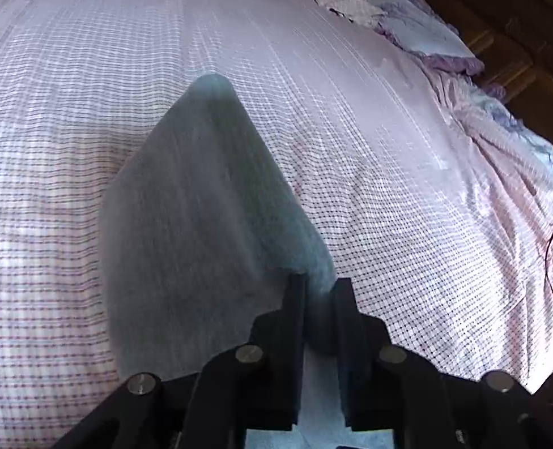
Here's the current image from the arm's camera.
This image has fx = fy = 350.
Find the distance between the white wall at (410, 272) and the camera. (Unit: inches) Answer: not visible
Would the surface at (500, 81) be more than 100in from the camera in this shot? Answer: no
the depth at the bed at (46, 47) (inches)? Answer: 12.8in
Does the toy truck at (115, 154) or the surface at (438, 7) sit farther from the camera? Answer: toy truck not visible
